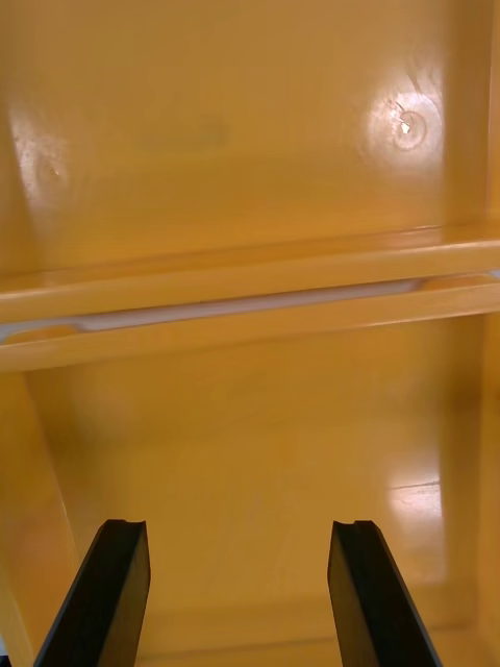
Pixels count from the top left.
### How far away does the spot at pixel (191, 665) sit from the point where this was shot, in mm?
Looks like 328 mm.

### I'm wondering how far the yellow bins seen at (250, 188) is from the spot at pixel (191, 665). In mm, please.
Around 367 mm, point to point.

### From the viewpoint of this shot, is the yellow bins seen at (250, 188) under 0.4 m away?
Yes.

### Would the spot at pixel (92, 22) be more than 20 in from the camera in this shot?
No.

